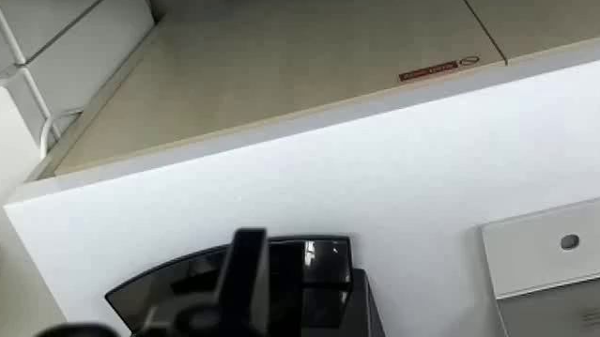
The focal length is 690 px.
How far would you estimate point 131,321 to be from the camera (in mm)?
763

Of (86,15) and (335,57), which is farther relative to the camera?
(86,15)

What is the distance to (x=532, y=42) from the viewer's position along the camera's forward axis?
719mm

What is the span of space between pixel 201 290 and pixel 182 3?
31.45 inches

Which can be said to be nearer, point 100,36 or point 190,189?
point 190,189

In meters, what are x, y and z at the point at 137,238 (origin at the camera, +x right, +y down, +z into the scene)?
(-0.172, 0.075, 0.739)

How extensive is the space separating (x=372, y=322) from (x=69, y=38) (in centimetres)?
60.3

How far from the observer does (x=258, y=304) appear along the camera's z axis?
0.429ft

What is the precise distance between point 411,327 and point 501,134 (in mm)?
252

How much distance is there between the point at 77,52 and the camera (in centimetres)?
100.6

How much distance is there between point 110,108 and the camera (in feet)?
3.10

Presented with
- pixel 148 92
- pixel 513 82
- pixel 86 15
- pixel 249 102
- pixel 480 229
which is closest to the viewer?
pixel 513 82

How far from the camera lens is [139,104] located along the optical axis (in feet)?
3.04

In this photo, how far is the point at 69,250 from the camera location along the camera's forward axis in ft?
2.46

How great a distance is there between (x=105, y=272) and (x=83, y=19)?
1.524 feet

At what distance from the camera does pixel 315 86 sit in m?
0.79

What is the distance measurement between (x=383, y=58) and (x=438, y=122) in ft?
0.58

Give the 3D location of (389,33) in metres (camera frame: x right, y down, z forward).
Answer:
(0.117, -0.176, 0.898)

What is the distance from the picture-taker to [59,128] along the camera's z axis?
90.0cm

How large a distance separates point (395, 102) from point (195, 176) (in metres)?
0.21

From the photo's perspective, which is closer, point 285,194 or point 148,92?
point 285,194

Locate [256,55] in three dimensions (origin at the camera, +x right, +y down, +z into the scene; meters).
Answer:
(-0.061, -0.160, 0.985)

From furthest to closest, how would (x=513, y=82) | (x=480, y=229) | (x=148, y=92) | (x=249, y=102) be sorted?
(x=148, y=92) > (x=249, y=102) > (x=480, y=229) > (x=513, y=82)
